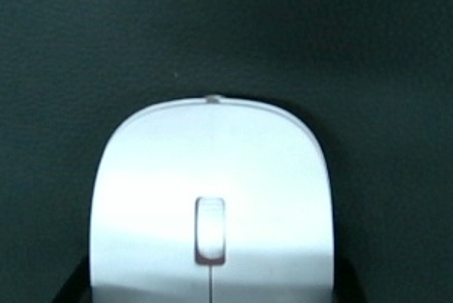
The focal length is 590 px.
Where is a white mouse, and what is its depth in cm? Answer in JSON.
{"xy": [212, 254], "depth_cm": 13.2}
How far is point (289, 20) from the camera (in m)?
0.139
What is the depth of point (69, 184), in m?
0.154
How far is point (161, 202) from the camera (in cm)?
13.2
